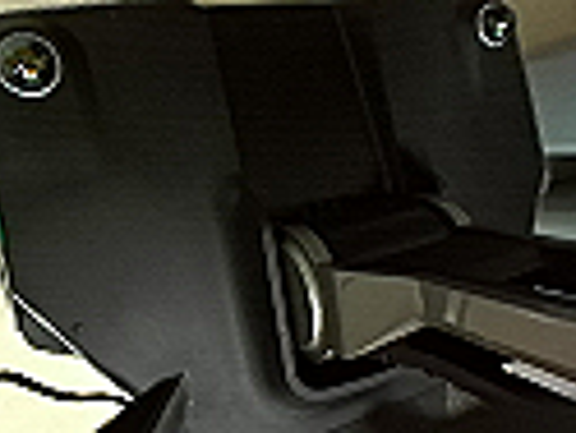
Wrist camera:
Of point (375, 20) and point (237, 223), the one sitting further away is point (375, 20).
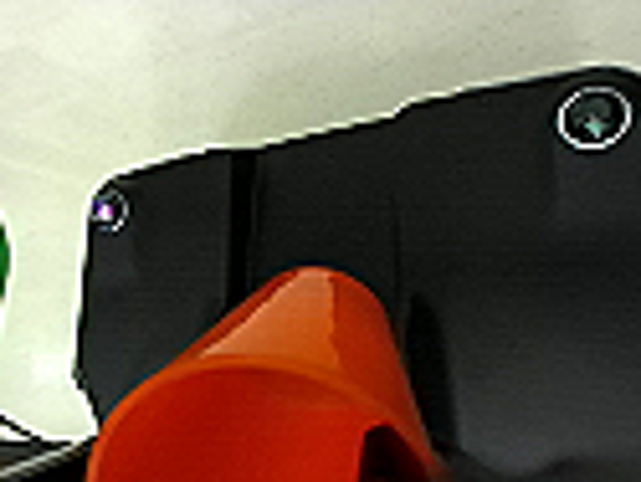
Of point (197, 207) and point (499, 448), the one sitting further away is point (197, 207).
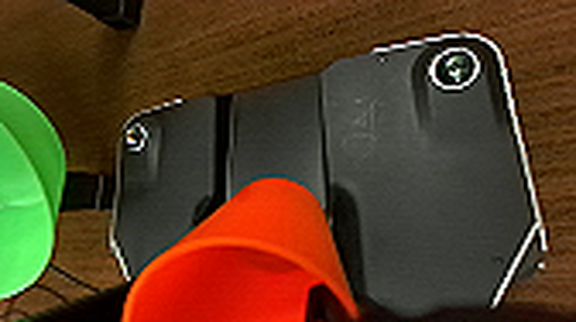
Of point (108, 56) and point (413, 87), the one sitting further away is point (108, 56).
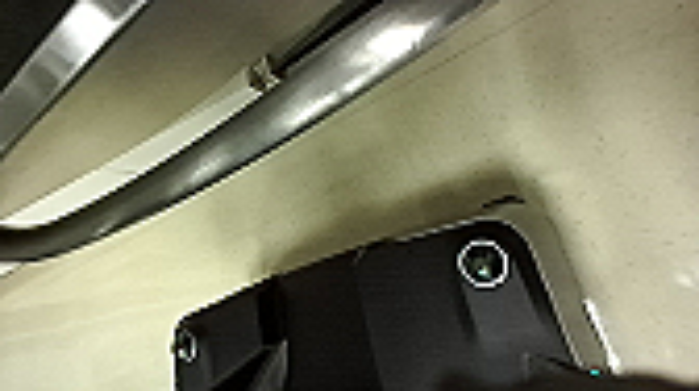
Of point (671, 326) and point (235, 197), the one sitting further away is point (235, 197).
